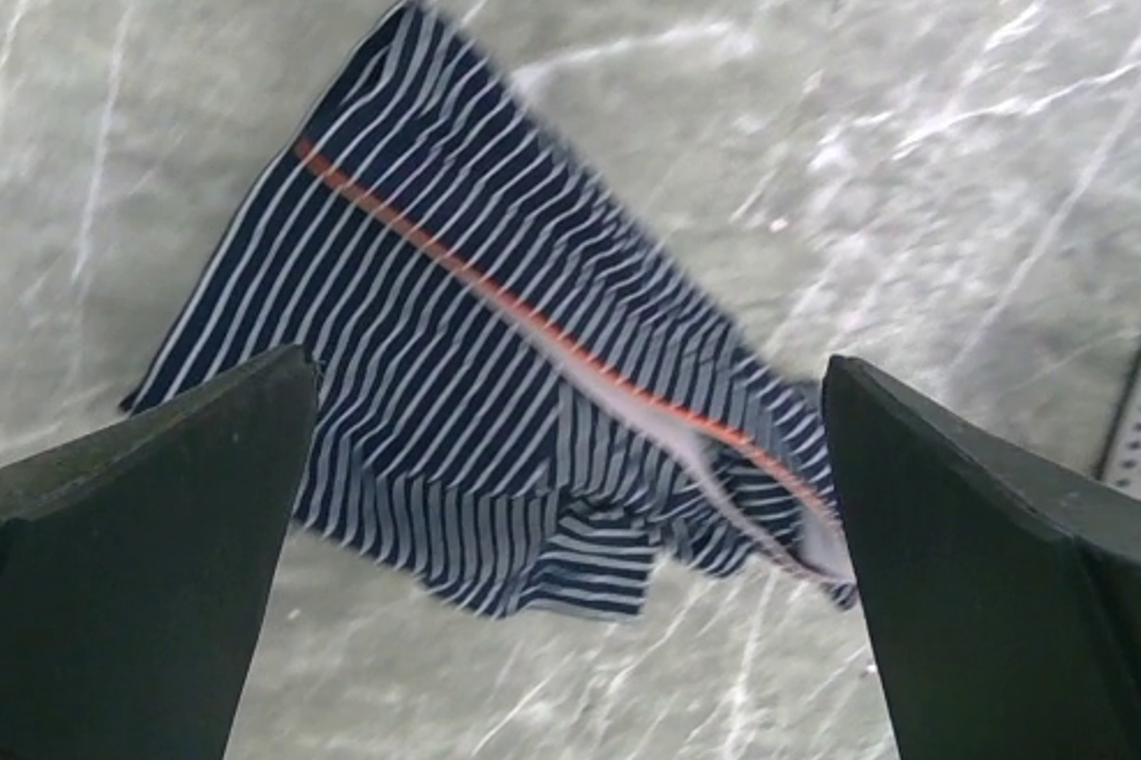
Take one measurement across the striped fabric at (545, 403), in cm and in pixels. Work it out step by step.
Physical span ~ 13.5 cm
Opposite edges: (427, 584), (652, 241)
Span in pixels = sqrt((652 - 427)**2 + (584 - 241)**2) = 410 px
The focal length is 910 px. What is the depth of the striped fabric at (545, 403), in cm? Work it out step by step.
Depth = focal length * physical span / span in pixels = 910 * 13.5 / 410 = 30.0 cm
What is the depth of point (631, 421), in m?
0.297
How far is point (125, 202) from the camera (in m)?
0.233
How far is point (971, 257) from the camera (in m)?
0.419
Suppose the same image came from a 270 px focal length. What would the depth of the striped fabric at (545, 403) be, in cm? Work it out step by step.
Depth = focal length * physical span / span in pixels = 270 * 13.5 / 410 = 8.9 cm
